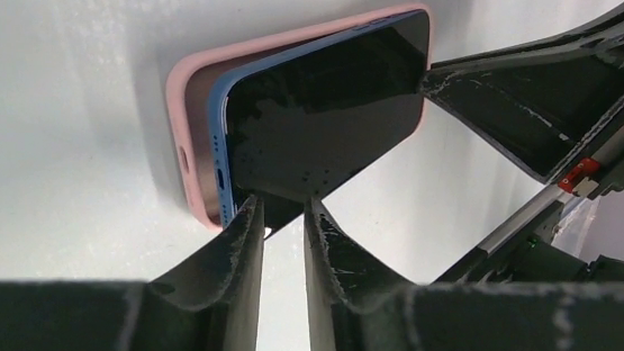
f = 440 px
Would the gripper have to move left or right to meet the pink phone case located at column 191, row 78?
left

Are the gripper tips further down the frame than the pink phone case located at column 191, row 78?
yes

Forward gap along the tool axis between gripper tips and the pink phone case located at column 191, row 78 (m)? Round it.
0.04

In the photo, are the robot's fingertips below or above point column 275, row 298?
above

